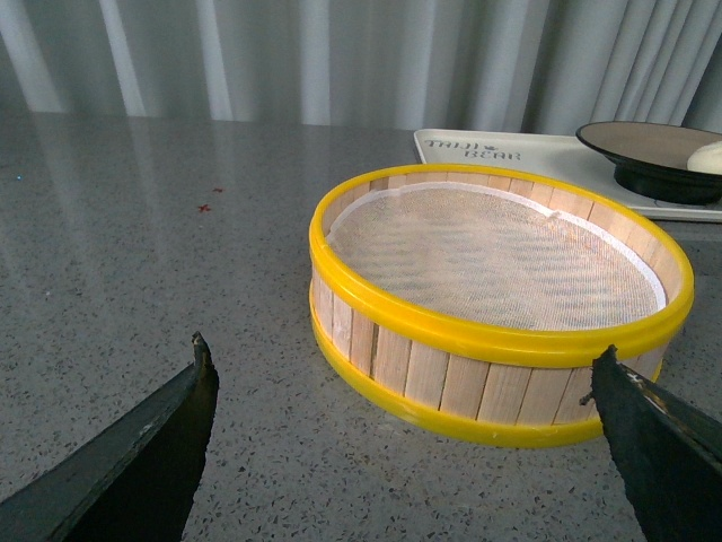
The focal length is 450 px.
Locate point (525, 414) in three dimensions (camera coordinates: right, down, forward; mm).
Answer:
(74, 62, 202)

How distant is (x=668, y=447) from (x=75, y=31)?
85.9cm

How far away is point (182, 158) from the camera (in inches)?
21.85

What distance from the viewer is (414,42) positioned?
65.3 centimetres

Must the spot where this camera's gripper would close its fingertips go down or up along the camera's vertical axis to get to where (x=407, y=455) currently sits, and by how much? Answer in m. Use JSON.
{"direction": "down", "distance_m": 0.061}

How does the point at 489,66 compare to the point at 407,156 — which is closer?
the point at 407,156

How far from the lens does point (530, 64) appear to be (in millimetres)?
665

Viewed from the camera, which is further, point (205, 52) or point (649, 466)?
point (205, 52)

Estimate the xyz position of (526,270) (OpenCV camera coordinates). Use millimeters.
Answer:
(111, -5, 300)

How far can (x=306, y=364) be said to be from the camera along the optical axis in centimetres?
25.4

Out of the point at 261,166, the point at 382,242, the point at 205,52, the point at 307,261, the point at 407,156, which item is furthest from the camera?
the point at 205,52

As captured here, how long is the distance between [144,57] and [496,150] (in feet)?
1.765

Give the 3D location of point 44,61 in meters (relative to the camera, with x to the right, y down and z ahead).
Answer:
(-0.473, -0.323, 0.667)

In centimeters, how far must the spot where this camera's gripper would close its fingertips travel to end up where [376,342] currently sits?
11.0

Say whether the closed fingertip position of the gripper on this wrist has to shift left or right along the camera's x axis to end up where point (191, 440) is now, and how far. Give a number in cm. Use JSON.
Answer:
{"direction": "left", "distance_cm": 4.1}

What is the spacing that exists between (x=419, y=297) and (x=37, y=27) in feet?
2.388

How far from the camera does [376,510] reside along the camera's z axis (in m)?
0.184

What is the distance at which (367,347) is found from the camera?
0.716 ft

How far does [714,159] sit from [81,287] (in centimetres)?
58.1

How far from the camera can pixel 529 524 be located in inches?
7.15

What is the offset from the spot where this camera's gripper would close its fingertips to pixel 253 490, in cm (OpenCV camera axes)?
(-5.4, 6.8, 8.7)

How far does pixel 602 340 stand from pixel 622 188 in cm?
42.8

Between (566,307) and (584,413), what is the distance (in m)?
0.076

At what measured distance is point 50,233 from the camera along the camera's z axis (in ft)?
1.233

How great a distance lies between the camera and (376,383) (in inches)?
8.80

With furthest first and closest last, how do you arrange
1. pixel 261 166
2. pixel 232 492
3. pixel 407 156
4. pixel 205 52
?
1. pixel 205 52
2. pixel 407 156
3. pixel 261 166
4. pixel 232 492

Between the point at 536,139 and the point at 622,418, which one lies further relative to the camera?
the point at 536,139
